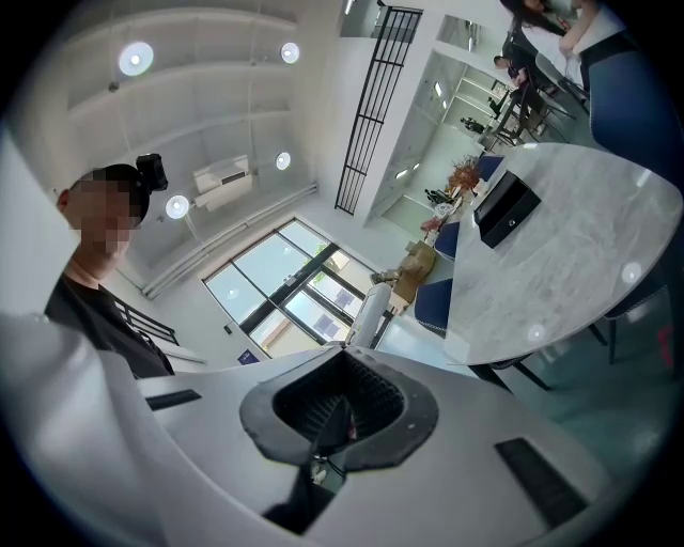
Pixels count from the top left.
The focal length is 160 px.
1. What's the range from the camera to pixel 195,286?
2.93 m
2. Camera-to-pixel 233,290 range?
3.39 m
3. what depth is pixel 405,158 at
4.37 m
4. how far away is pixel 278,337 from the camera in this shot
3.16 m
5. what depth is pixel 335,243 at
4.83 m
